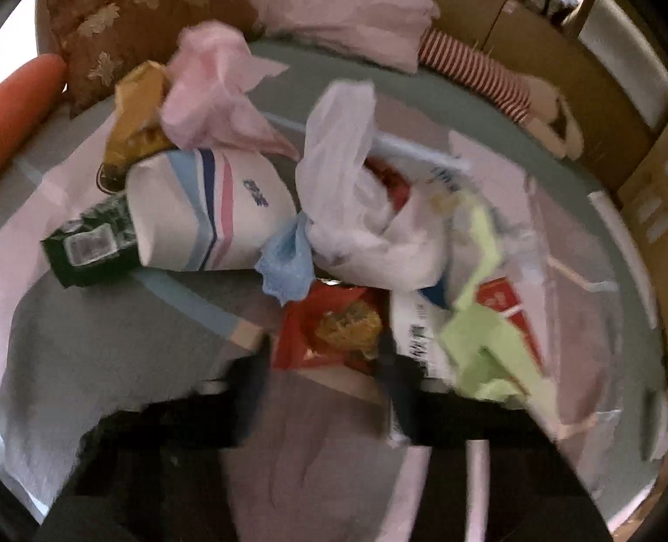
Question: i need the depth for point [383, 127]
Answer: About 29.1 cm.

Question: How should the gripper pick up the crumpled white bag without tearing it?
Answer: Pinch its gathered upper part gently and lift it slowly, since the thin material could rip or spill anything inside.

Question: Which one's nearer, the striped white paper bag at pixel [210, 211] or point [439, 371]?
Answer: The striped white paper bag at pixel [210, 211].

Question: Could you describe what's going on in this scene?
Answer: A dark two-fingered gripper reaches toward a cluttered pile of packaging and crumpled items on a grey and pink patterned fabric surface. Cushions and a pink cloth sit toward the back, along with what looks like a doll's or plush toy's striped limb. Brown cardboard-like panels are visible at the upper right.

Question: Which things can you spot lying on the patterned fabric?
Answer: Wrappers, plastic bags, a striped packet, small boxes, crumpled tissue or paper

Question: Check which of the white plastic bag at pixel [364, 211] and the red snack wrapper at pixel [329, 329] is farther from the camera.
Answer: The red snack wrapper.

Question: How far does point [391, 224] lie from the point of view of this shot?
Answer: About 11.4 cm.

